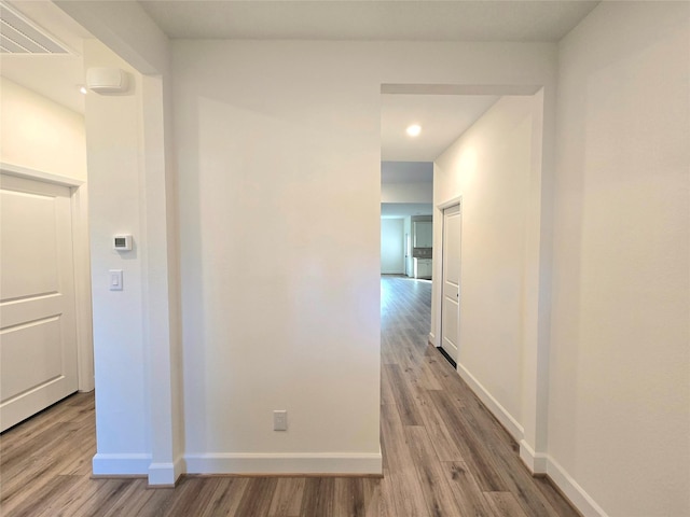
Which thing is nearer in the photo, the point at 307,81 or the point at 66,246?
the point at 307,81

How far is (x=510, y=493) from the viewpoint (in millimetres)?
1693

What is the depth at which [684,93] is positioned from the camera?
1.13 meters

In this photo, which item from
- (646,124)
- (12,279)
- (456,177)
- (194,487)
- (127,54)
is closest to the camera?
(646,124)

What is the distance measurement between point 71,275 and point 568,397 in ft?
13.2

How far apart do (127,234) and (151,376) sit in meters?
0.85

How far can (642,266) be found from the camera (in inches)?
50.0

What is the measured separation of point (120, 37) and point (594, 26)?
232 cm

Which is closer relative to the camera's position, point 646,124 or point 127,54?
point 646,124

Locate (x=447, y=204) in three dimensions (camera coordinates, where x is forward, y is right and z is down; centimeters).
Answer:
(375, 129, -68)

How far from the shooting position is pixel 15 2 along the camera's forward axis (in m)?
1.44

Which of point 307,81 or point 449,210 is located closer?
point 307,81

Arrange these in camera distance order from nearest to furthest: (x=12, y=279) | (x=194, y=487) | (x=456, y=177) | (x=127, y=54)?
1. (x=127, y=54)
2. (x=194, y=487)
3. (x=12, y=279)
4. (x=456, y=177)

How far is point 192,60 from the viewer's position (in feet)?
5.74

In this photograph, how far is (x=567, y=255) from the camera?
5.56ft

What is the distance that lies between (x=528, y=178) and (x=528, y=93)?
53 cm

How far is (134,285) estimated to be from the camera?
180 cm

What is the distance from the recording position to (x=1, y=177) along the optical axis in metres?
2.24

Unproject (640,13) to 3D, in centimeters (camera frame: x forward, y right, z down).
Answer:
(127, 126, -105)

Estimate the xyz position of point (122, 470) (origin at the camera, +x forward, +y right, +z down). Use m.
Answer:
(1.84, -1.37, 1.30)

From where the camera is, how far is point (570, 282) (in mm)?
1672

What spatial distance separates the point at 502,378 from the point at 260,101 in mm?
2699

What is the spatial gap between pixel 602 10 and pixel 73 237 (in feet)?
13.6
